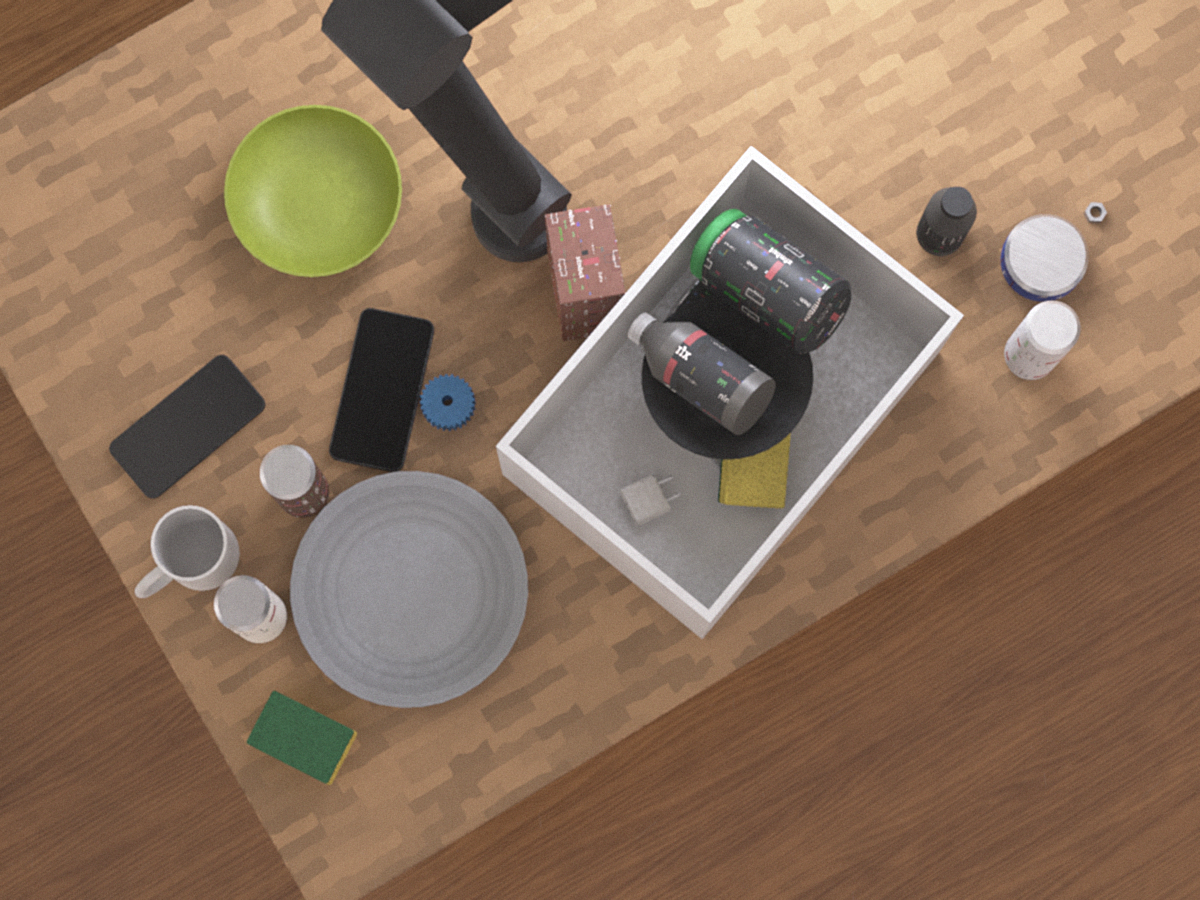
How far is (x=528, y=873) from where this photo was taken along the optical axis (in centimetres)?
318.2

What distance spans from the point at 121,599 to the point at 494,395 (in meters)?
0.941

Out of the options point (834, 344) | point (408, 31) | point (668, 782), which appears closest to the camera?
point (408, 31)

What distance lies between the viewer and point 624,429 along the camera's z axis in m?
2.490

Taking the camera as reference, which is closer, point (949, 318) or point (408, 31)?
point (408, 31)

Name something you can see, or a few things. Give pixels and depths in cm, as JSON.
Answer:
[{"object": "can", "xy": [1044, 258], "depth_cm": 248.7}]

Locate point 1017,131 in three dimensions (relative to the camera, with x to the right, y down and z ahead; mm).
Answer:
(431, -329, 2546)

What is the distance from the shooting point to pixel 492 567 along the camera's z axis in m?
2.460

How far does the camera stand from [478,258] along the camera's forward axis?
8.276 feet

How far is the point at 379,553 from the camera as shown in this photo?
2.468 metres

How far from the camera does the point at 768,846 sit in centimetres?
318.8

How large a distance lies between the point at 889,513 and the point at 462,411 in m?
0.441

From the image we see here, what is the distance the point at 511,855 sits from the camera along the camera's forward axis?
3.185 m

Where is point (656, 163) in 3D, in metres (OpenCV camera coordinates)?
(0.058, -0.295, 2.539)

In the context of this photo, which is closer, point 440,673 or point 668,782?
point 440,673

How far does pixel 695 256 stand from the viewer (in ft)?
7.784

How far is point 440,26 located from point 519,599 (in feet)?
2.711

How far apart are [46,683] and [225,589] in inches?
38.56
